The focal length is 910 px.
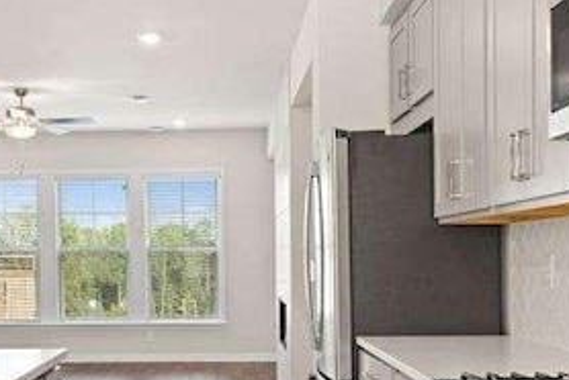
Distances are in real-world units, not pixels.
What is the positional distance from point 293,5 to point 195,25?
2.49ft

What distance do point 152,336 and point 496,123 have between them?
8068mm

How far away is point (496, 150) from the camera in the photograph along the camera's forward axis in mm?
2908

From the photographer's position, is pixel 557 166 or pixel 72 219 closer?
pixel 557 166

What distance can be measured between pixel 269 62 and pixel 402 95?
283cm

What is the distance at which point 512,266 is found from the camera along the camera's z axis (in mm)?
3758

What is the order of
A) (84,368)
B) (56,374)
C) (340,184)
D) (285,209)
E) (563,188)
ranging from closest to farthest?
(563,188), (56,374), (340,184), (285,209), (84,368)

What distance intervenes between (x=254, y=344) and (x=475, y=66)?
7714mm

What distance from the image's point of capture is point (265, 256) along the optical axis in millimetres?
10501

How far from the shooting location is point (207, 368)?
9862 millimetres

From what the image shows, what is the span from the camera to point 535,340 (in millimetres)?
3478

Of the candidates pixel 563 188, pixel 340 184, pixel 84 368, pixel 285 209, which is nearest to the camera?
pixel 563 188

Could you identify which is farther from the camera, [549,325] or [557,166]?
[549,325]

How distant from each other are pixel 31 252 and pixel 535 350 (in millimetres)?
8237

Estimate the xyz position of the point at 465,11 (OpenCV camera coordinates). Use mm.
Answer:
(622, -616, 3297)

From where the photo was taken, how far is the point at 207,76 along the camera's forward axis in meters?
7.57

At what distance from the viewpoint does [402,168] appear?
3880 mm

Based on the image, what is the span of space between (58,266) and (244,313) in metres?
2.26

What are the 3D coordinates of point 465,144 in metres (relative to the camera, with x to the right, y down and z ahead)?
(0.62, -0.15, 3.25)

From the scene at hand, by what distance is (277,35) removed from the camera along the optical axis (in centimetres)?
625

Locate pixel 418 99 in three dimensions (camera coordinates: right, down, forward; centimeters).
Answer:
(57, -39, 403)

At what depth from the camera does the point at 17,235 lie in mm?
10538

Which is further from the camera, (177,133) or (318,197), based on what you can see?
(177,133)
